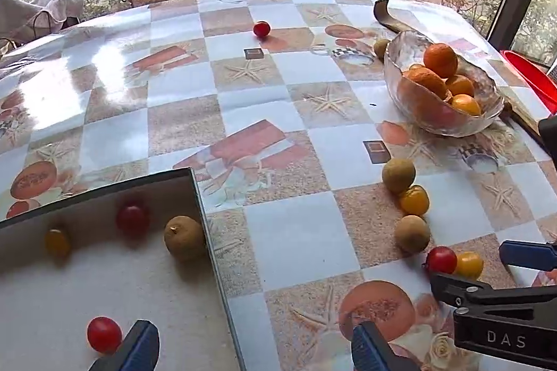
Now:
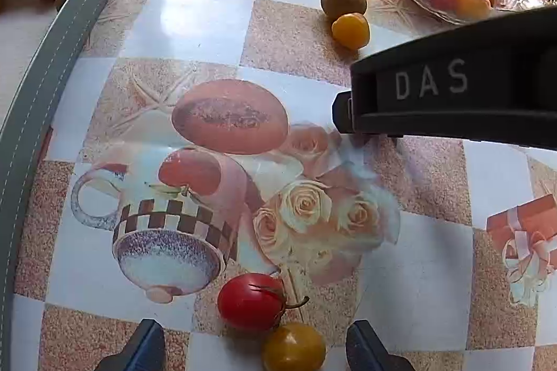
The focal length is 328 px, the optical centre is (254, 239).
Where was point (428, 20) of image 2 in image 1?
[439, 142]
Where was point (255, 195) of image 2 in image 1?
[415, 360]
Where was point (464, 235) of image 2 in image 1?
hidden
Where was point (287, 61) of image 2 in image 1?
[387, 249]
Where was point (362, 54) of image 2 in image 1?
[424, 214]
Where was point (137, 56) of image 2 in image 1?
[281, 286]
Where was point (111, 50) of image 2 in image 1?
[252, 286]
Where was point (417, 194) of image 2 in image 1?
hidden
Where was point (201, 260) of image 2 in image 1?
out of view
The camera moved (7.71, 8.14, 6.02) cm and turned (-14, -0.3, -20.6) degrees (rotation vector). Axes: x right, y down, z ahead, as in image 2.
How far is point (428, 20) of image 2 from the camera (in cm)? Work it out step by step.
In image 1: (439, 142)
Lens distortion: too large to triangulate
Depth ≈ 17.9 cm
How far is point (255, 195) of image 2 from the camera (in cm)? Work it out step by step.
In image 1: (415, 360)
Lens distortion: too large to triangulate
Depth ≈ 13.7 cm
